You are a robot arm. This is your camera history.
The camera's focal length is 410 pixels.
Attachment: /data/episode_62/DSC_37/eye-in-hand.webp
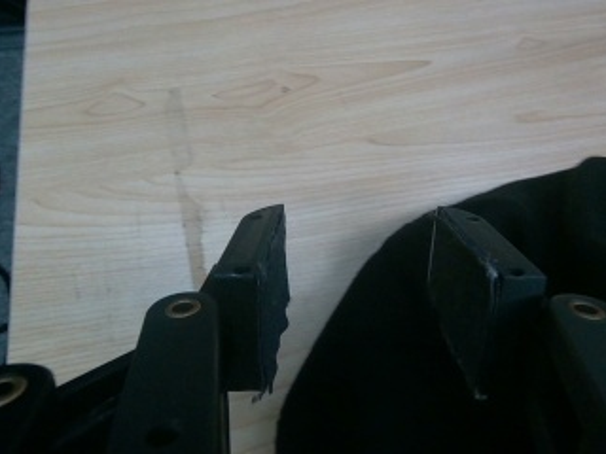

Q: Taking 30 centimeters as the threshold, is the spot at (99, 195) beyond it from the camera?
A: no
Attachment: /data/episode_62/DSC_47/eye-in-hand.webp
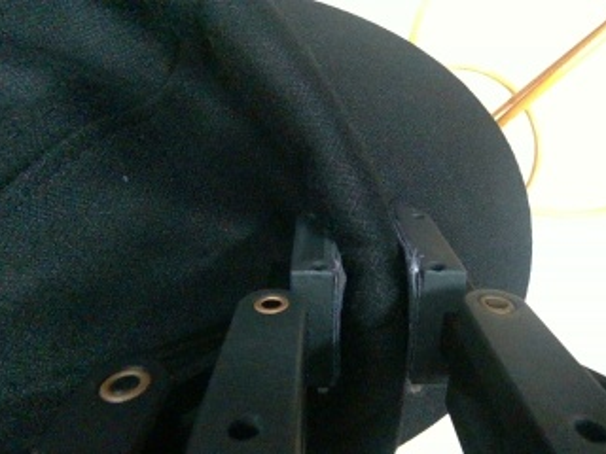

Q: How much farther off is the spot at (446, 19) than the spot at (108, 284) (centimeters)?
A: 27.2
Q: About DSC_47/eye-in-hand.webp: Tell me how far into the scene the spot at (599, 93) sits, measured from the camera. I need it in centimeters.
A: 37.0
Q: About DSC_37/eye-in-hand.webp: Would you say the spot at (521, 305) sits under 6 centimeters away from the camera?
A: no
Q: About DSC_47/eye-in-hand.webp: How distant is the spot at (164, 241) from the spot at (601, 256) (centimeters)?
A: 39.9
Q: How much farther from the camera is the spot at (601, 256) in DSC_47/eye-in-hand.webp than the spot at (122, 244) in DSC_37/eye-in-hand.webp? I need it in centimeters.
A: 17.2
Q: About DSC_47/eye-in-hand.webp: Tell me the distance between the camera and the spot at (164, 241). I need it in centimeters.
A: 12.0
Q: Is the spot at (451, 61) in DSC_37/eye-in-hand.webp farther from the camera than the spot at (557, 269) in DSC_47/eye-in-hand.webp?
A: no
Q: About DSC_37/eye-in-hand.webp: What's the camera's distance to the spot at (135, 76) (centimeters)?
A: 23.6
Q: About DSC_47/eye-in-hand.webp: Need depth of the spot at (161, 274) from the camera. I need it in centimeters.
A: 11.7
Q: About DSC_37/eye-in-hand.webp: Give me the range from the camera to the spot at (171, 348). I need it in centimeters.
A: 6.3
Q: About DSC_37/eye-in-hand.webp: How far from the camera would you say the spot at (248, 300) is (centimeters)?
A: 7.7
